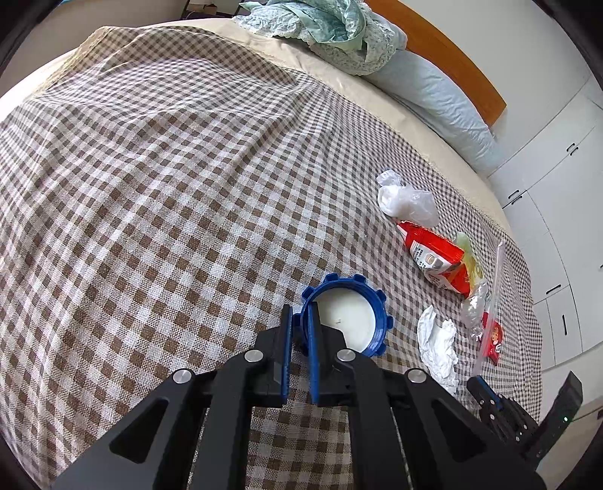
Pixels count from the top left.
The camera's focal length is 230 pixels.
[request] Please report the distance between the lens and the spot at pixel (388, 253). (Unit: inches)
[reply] 8.3 inches
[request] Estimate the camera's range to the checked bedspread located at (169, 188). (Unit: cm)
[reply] 12.5 centimeters
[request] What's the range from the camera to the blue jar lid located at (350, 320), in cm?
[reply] 11.7 centimeters
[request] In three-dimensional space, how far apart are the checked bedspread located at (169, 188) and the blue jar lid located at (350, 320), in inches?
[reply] 5.2 inches
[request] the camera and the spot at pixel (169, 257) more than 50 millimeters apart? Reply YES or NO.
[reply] YES
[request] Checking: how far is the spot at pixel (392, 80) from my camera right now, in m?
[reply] 0.687 meters
